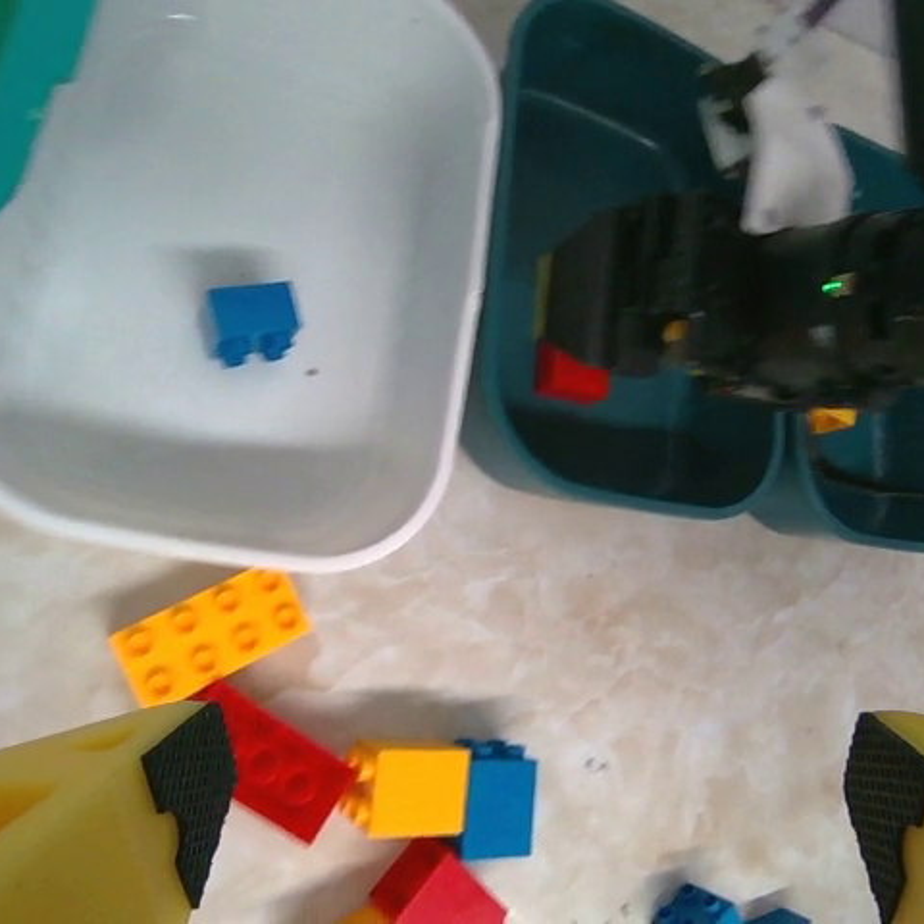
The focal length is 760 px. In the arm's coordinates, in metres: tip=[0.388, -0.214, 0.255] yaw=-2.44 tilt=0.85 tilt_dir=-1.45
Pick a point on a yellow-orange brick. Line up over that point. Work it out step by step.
Yellow-orange brick: at (203, 640)
Going straight down, the gripper lands at: (224, 671)
Offset right in the image: about -0.009 m
Offset up in the image: about 0.011 m
Image right, in the arm's axes = (cos(yaw), sin(yaw)) = (cos(-2.44), sin(-2.44)) = (-0.764, -0.645)
Image up, in the arm's axes = (-sin(yaw), cos(yaw)) = (0.645, -0.764)
Move = offset right * image right + offset up * image up = -0.009 * (-0.764, -0.645) + 0.011 * (0.645, -0.764) = (0.014, -0.003) m
Target = tip + move = (0.388, -0.214) + (0.014, -0.003) = (0.402, -0.217) m
Distance to move = sqrt(0.014^2 + (-0.003)^2) = 0.014 m
Lined up already (within 0.02 m)? 0.014 < 0.02, so yes
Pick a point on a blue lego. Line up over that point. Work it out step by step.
Blue lego: at (253, 316)
Going straight down, the gripper lands at: (224, 671)
Offset right in the image: about -0.005 m (measured in the arm's xy plane; from this camera angle, the point appears right of the landing spot)
Offset up in the image: about 0.131 m
Image right, in the arm's axes = (cos(yaw), sin(yaw)) = (cos(-2.44), sin(-2.44)) = (-0.764, -0.645)
Image up, in the arm's axes = (-sin(yaw), cos(yaw)) = (0.645, -0.764)
Move = offset right * image right + offset up * image up = -0.005 * (-0.764, -0.645) + 0.131 * (0.645, -0.764) = (0.088, -0.097) m
Target = tip + move = (0.388, -0.214) + (0.088, -0.097) = (0.476, -0.311) m
Distance to move = sqrt(0.088^2 + (-0.097)^2) = 0.131 m
Lined up already (within 0.02 m)? 0.131 >= 0.02, so no
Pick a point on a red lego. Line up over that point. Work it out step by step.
Red lego: at (291, 780)
Going straight down, the gripper lands at: (224, 671)
Offset right in the image: about 0.027 m
Offset up in the image: about -0.040 m
Image right, in the arm's axes = (cos(yaw), sin(yaw)) = (cos(-2.44), sin(-2.44)) = (-0.764, -0.645)
Image up, in the arm's axes = (-sin(yaw), cos(yaw)) = (0.645, -0.764)
Move = offset right * image right + offset up * image up = 0.027 * (-0.764, -0.645) + (-0.040) * (0.645, -0.764) = (-0.046, 0.013) m
Target = tip + move = (0.388, -0.214) + (-0.046, 0.013) = (0.342, -0.201) m
Distance to move = sqrt((-0.046)^2 + 0.013^2) = 0.048 m
Lined up already (within 0.02 m)? 0.048 >= 0.02, so no
